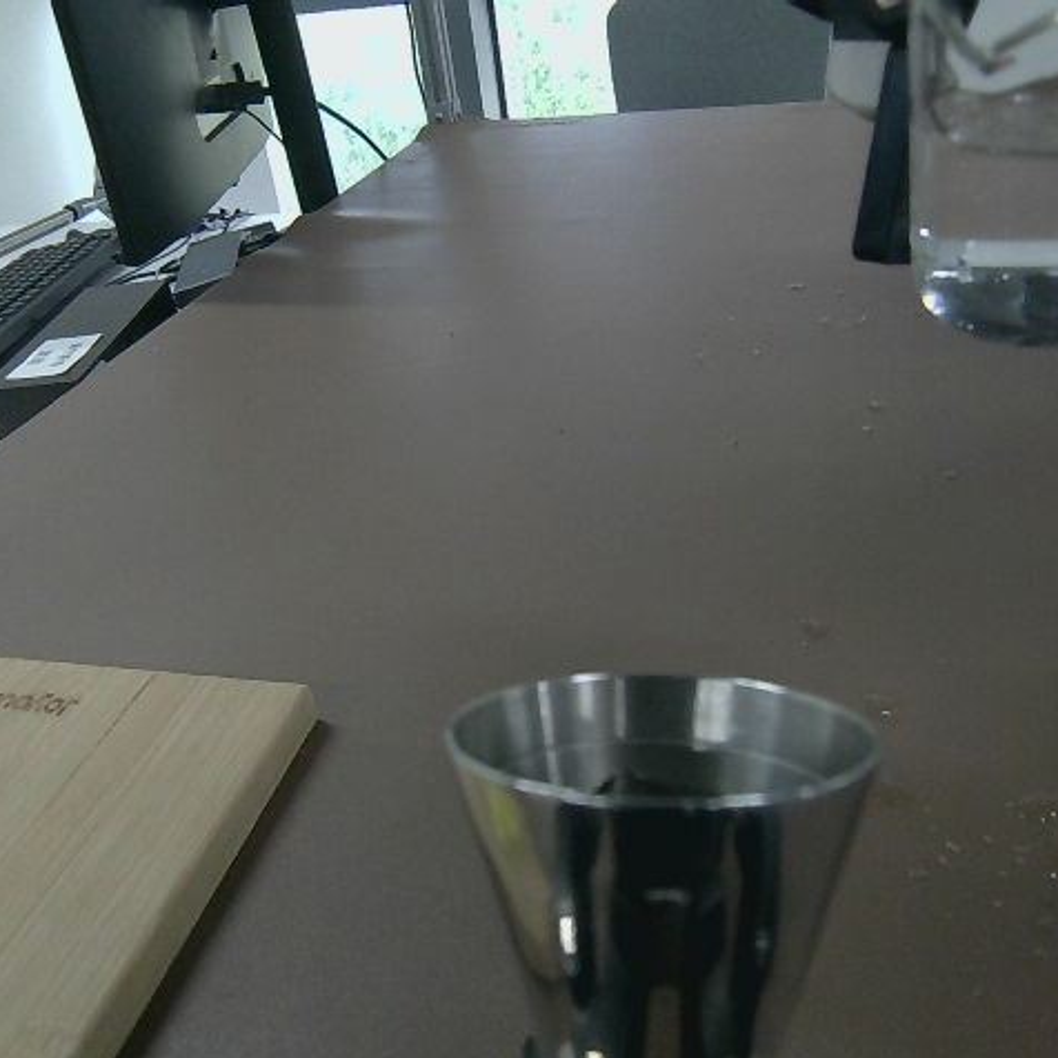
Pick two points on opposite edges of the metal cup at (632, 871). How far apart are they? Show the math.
Physical size ≈ 3.5 cm
Opposite edges: (492, 871), (836, 871)
Size in pixels = 836 − 492 = 344 px
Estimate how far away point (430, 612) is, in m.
0.433
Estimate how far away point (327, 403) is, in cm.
62.1
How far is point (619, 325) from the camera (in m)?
0.672
